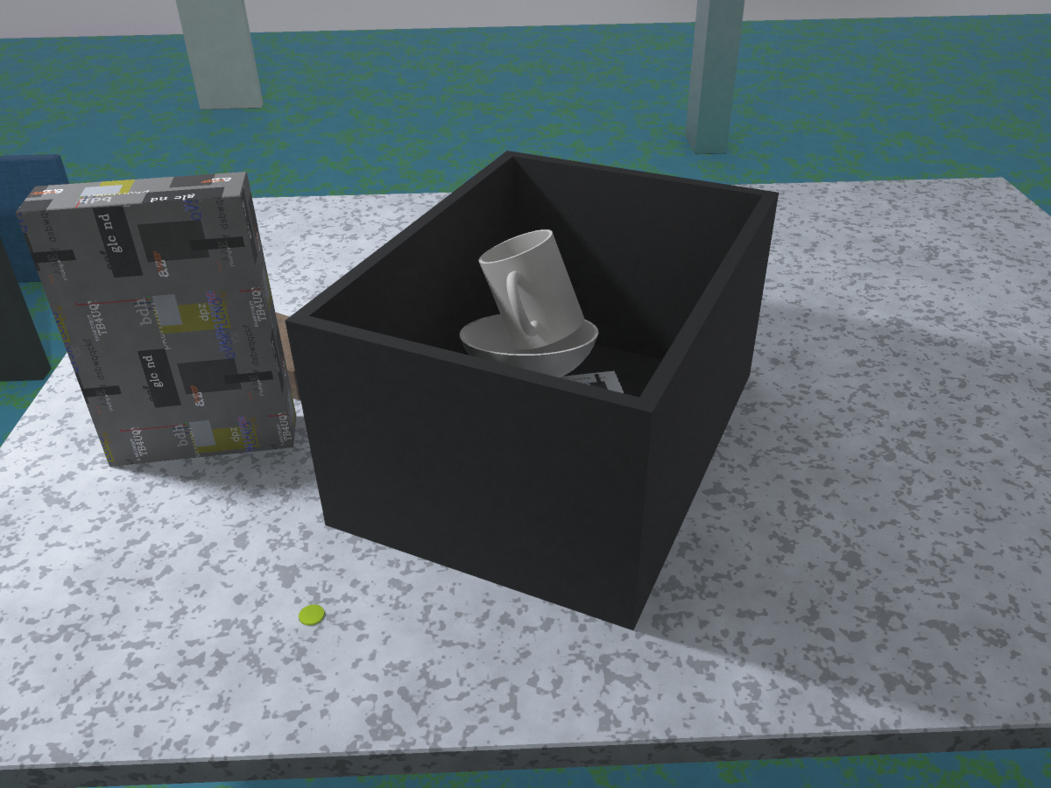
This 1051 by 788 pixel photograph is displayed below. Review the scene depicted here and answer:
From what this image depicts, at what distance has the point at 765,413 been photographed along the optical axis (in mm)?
958

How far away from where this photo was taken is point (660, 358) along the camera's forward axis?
1.04 metres

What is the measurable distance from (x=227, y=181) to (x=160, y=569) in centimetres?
34.6

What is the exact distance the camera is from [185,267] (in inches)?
31.16

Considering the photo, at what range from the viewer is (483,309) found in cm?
100.6

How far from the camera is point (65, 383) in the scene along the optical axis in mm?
1023

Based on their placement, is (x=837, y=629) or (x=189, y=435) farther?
(x=189, y=435)

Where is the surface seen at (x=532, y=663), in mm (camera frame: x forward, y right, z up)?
(699, 6, -210)

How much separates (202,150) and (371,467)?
3.07 metres

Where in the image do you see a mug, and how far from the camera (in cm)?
(532, 290), 84.6 cm

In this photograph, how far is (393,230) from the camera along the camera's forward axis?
134.2 cm

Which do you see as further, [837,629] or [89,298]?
[89,298]

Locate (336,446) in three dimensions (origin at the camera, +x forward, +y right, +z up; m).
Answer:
(0.758, -0.160, -0.045)

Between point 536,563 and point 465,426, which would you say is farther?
point 536,563

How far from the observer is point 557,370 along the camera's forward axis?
33.17 inches

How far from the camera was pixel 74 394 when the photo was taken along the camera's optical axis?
1006mm

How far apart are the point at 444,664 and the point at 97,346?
43.5 centimetres

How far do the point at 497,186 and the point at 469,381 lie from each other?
37.7cm
